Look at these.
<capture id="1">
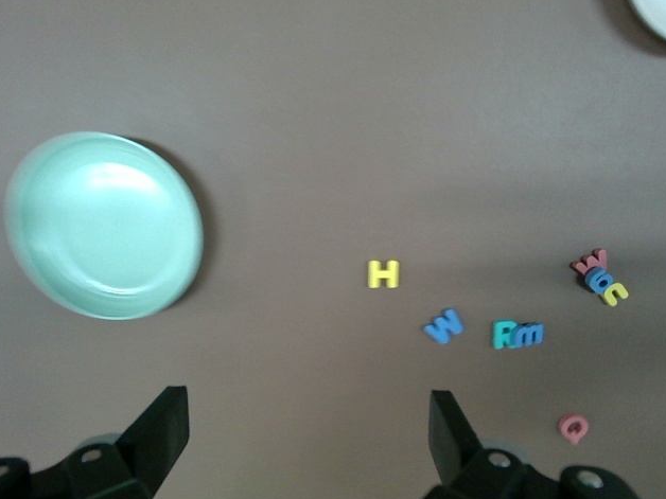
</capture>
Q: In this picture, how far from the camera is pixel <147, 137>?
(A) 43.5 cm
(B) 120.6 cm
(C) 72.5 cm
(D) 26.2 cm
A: A
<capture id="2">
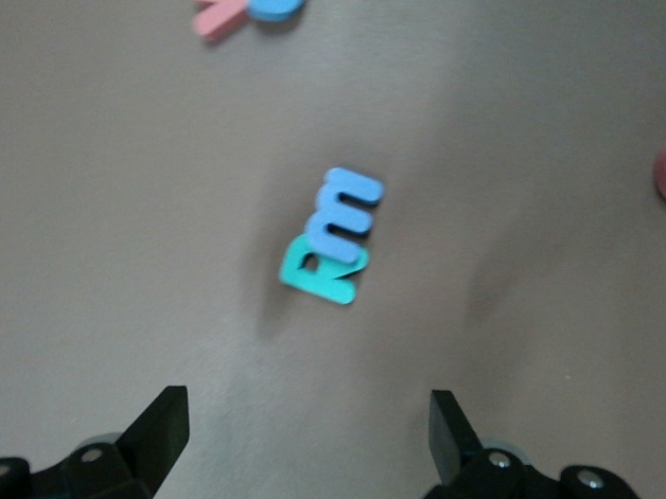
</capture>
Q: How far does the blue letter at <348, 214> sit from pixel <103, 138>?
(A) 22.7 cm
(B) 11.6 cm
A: B
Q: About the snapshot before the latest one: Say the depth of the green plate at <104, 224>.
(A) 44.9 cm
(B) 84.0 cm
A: A
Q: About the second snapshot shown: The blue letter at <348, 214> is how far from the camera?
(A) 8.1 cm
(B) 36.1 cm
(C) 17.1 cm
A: C
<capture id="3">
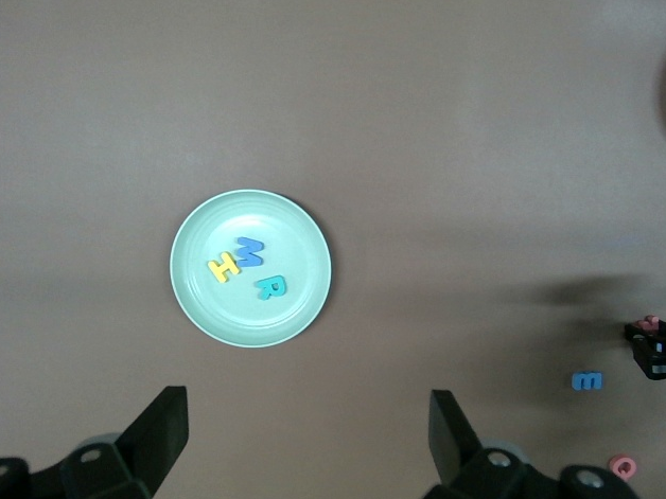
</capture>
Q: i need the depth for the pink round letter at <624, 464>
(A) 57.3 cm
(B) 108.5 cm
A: A
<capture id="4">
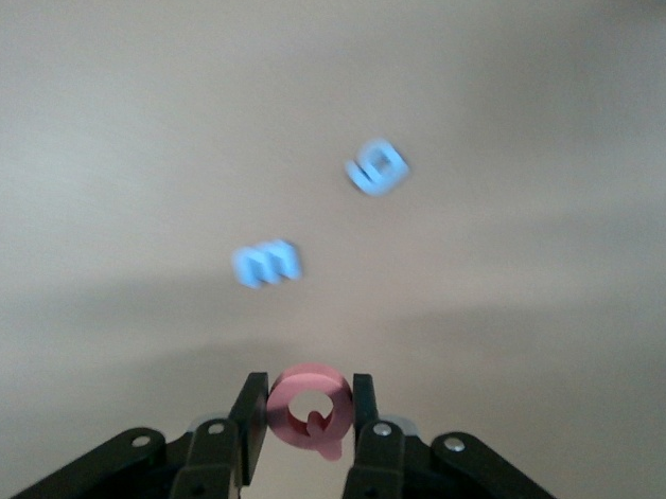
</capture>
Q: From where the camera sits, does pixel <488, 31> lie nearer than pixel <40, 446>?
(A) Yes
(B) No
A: A
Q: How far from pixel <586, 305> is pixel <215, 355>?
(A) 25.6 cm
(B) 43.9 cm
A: A
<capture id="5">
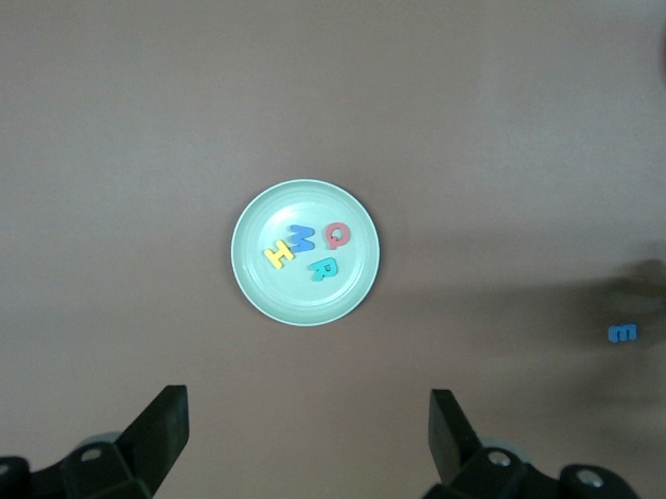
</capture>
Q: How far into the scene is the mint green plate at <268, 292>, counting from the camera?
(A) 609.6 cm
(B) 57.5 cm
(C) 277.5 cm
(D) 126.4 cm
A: B
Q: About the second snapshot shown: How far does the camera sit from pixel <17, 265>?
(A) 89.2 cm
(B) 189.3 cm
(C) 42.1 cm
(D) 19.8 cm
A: D
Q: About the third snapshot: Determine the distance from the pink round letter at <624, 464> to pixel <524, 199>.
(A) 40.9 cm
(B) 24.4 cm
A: A
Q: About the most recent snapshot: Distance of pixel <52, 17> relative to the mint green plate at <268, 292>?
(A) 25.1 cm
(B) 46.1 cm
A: B
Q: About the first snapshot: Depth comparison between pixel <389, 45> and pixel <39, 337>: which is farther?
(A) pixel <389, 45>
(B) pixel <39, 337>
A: B
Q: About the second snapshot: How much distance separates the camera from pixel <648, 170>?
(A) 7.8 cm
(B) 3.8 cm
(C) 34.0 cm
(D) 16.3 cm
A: D
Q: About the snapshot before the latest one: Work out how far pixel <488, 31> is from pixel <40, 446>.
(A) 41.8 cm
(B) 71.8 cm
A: A
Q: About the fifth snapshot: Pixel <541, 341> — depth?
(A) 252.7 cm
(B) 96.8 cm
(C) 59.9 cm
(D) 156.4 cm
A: C
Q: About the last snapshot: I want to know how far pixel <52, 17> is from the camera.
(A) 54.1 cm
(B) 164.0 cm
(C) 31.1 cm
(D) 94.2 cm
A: A
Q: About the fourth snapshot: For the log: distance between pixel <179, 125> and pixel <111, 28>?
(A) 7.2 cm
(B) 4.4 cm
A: A
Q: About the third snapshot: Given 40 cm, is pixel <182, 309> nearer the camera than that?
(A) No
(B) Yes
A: A
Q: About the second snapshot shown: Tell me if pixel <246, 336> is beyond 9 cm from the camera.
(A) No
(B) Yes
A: B
